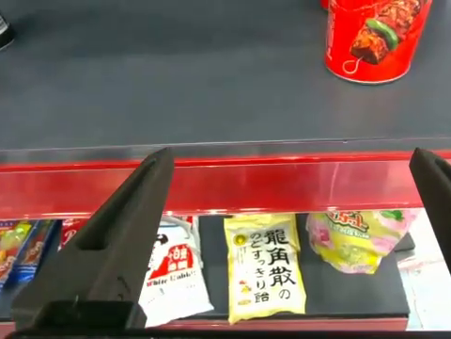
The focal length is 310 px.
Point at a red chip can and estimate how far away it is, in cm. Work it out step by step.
Pixel: (375, 28)
Edges: (326, 41), (418, 41)
Size in the image = 418 − 326 = 92 px
True size ≈ 6.2 cm
Depth = focal length × true size / size in the image = 310 × 6.2 / 92 = 20.9 cm
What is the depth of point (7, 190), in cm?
20.8
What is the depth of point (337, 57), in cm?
22.0
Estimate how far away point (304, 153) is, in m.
0.198
